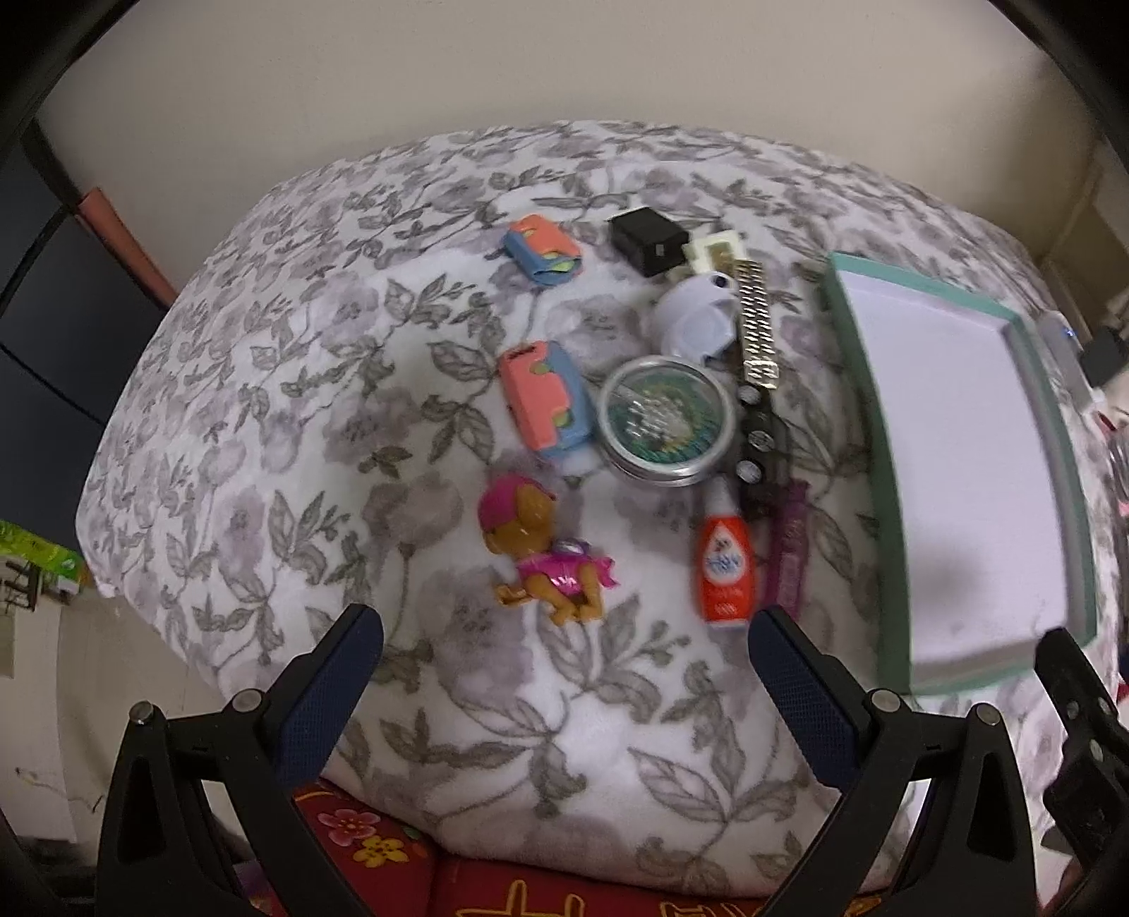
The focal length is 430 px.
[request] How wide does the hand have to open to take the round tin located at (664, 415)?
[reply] I'd estimate 6.9 cm.
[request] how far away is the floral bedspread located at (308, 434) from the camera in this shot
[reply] 27.5 cm or so.
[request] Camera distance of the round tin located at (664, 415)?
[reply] It's about 21.1 cm away.
